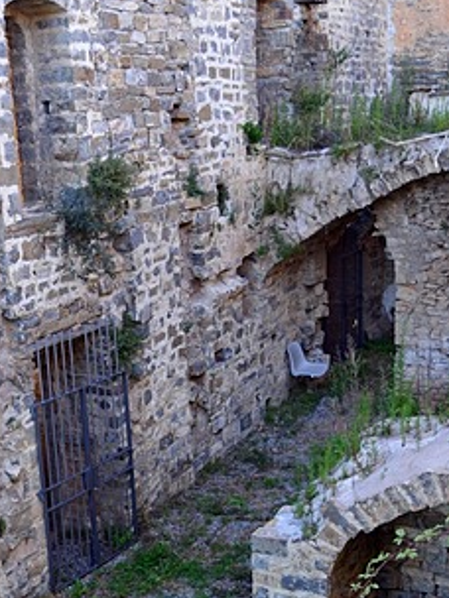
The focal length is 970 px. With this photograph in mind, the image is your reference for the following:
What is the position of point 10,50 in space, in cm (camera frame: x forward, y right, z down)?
(688, -151, -176)

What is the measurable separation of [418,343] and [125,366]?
3.77 metres

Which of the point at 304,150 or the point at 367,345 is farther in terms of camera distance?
the point at 367,345

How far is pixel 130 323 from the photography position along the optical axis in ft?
25.2

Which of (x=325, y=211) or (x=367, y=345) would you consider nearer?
(x=325, y=211)

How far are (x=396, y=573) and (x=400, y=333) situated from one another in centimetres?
410

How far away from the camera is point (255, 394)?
9989 mm

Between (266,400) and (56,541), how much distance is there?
146 inches

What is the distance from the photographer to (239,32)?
30.7 ft

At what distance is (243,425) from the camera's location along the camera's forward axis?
9729mm

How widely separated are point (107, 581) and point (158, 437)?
1.50 metres

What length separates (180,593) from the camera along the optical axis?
6762 mm

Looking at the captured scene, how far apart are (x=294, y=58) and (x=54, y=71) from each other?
4.28 meters

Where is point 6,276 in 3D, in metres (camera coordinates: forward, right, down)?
(6.32, -1.42, -0.15)

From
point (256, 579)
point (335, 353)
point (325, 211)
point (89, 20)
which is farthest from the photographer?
point (335, 353)

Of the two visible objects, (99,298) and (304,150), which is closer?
(99,298)

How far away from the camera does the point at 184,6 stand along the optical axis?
8325 mm

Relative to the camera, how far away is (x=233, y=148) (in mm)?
9335

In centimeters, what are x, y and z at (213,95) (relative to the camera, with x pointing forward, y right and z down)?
(893, -10, -188)

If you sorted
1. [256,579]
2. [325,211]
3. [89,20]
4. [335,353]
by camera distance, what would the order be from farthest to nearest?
[335,353]
[325,211]
[89,20]
[256,579]

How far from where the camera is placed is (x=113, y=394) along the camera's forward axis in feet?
24.8

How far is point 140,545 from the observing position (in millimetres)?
7530

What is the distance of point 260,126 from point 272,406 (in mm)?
2961
